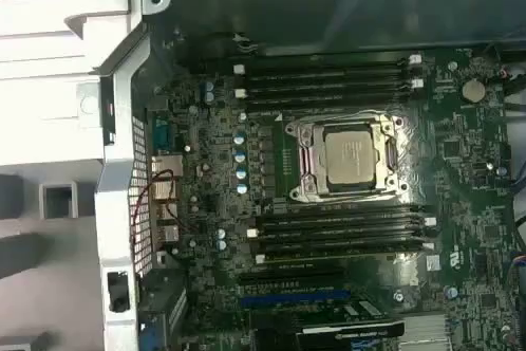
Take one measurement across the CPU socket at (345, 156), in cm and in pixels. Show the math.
Physical size ≈ 8.3 cm
Opposite edges: (299, 159), (396, 153)
Size in the image = √((396 - 299)² + (159 - 153)²) = 97 px
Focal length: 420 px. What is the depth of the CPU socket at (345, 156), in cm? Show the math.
Distance = focal length × physical size / size in the image = 420 × 8.3 / 97 = 35.9 cm
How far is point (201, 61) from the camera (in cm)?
35.7
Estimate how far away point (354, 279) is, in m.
0.357
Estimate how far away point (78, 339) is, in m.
0.361
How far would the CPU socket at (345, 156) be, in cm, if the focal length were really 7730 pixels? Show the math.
Distance = focal length × physical size / size in the image = 7730 × 8.3 / 97 = 661.4 cm
